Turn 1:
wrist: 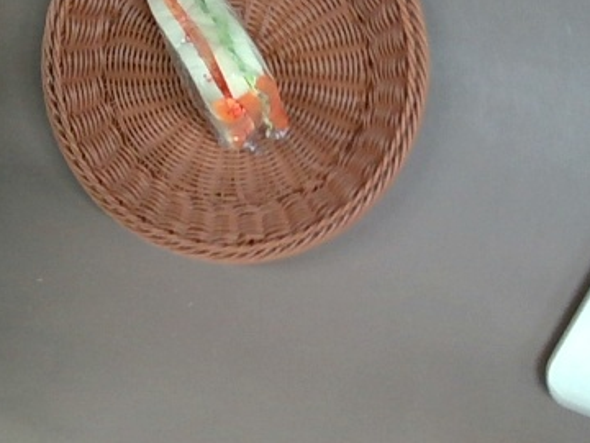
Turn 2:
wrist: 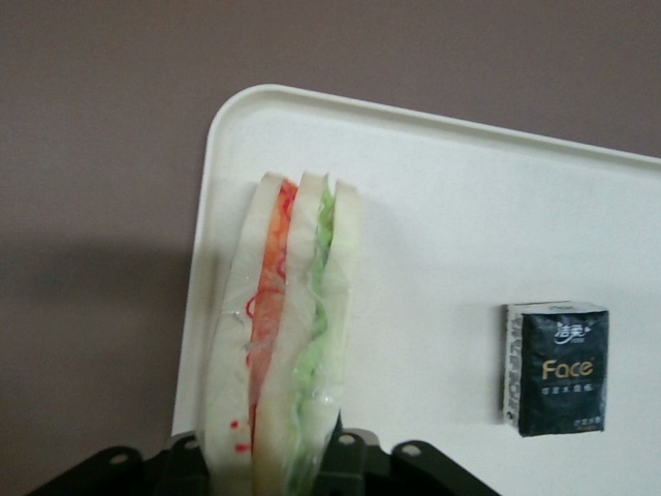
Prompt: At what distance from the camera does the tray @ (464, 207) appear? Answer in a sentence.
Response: The depth is 0.239 metres.

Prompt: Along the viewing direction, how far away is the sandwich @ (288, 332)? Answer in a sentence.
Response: The camera is 0.126 metres from the sandwich @ (288, 332).

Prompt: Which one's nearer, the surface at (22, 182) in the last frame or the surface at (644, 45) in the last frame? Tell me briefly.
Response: Closer: the surface at (22, 182) in the last frame

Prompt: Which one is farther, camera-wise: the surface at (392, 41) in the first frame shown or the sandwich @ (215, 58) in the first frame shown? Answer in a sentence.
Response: My answer is the surface at (392, 41) in the first frame shown.

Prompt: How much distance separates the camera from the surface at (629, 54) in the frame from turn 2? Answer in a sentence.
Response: I'd estimate 0.248 metres.

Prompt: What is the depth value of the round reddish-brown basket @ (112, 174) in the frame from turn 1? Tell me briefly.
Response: About 0.512 metres from the camera.

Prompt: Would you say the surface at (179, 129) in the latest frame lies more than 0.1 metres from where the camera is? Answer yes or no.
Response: yes

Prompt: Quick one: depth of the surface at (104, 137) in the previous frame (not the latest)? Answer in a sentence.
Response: That's 0.516 metres.

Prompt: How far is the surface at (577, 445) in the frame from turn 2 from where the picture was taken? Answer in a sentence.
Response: The depth is 0.258 metres.

